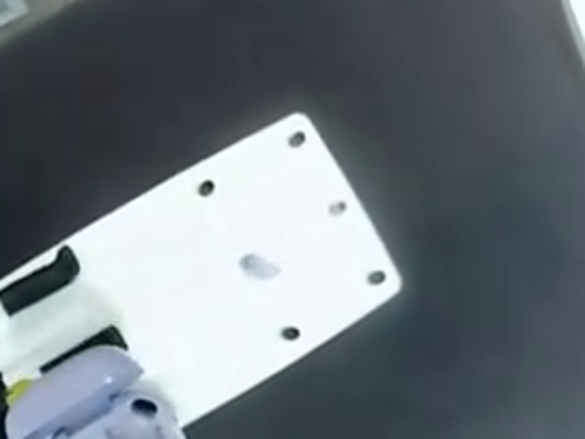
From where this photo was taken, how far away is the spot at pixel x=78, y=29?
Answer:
approximately 0.328m
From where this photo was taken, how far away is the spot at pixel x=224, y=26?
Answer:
approximately 0.359m
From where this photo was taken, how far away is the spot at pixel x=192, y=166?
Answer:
approximately 0.329m
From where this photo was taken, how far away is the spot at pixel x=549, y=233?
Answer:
approximately 0.413m
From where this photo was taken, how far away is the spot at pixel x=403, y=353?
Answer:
approximately 0.348m
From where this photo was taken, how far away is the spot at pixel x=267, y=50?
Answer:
approximately 0.364m
